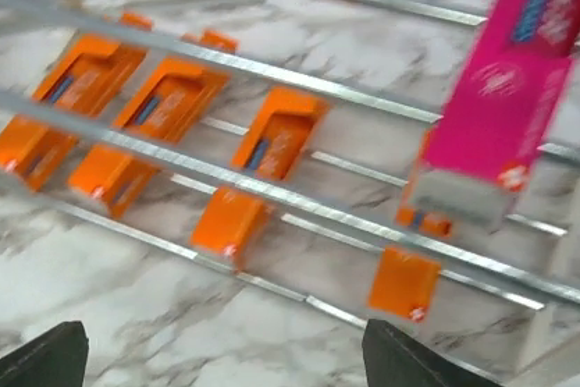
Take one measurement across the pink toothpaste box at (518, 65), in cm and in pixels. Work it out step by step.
Real size ≈ 3.4 cm
Endpoints: (474, 48), (564, 84)
Size in pixels = √((564 − 474)² + (84 − 48)²) = 97 px
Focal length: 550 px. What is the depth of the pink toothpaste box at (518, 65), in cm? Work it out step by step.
Distance = focal length × real size ÷ size in pixels = 550 × 3.4 ÷ 97 = 19.3 cm
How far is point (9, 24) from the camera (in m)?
0.569
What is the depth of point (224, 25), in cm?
52.4
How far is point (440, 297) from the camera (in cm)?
39.8
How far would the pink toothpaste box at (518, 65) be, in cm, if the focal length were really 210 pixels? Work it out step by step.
Distance = focal length × real size ÷ size in pixels = 210 × 3.4 ÷ 97 = 7.4 cm
